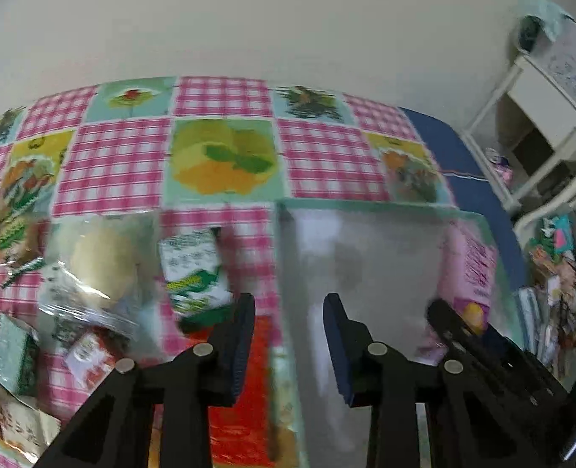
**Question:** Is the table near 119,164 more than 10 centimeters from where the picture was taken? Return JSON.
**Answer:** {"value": true}

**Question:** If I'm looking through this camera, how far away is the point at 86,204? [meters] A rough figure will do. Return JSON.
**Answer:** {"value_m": 0.19}

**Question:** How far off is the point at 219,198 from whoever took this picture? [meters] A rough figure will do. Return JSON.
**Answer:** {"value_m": 0.23}

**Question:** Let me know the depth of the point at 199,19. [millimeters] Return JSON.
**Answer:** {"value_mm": 231}

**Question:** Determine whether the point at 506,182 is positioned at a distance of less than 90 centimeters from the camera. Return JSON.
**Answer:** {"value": true}

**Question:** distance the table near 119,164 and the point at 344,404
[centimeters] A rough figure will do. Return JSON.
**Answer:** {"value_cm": 30}

